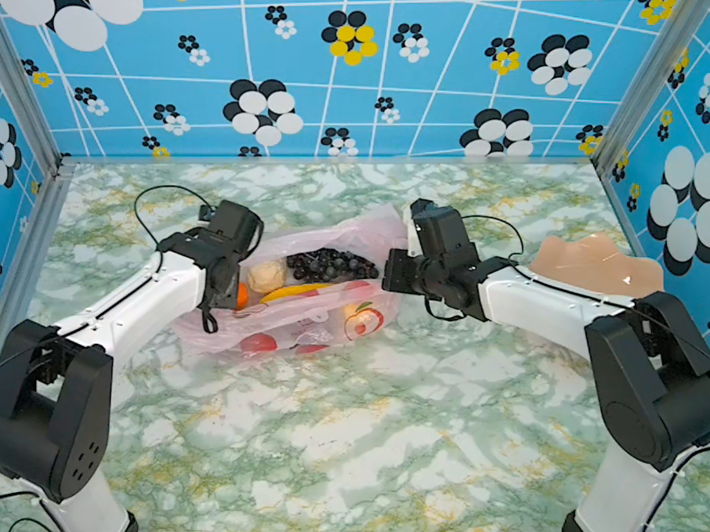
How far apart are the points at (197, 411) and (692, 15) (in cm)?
104.1
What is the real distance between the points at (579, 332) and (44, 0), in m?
0.945
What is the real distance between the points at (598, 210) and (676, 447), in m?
0.739
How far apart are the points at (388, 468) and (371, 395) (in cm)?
10.9
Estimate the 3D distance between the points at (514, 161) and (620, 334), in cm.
80.0
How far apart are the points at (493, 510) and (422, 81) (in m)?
0.738
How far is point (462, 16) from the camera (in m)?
1.017
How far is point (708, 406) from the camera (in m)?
0.494
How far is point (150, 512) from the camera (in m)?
0.799
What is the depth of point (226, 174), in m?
1.205
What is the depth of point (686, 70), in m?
1.017
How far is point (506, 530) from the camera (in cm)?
78.8
